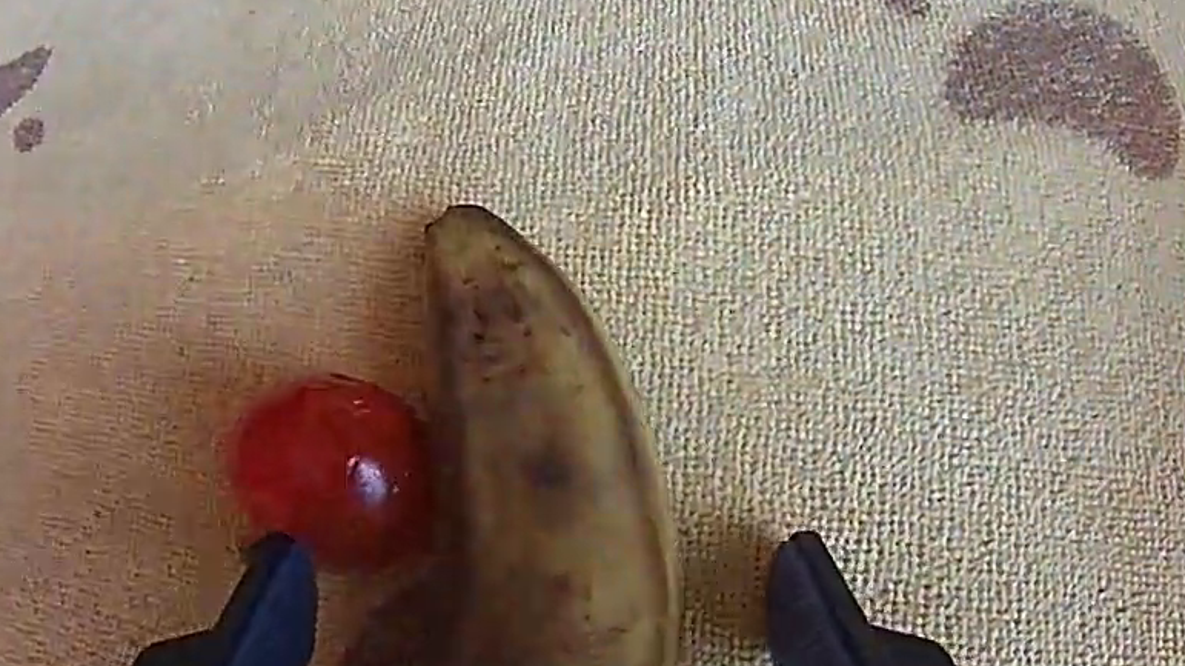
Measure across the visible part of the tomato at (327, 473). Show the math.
True size ≈ 2.6 cm
Endpoints: (327, 377), (327, 565)
Size in the image = 565 - 377 = 188 px
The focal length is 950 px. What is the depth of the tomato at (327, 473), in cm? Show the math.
Depth = focal length × true size / size in the image = 950 × 2.6 / 188 = 13.1 cm
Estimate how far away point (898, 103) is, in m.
0.153
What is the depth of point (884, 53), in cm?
15.9
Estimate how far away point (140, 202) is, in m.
0.173
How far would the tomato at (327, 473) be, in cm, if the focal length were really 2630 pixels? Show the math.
Depth = focal length × true size / size in the image = 2630 × 2.6 / 188 = 36.4 cm
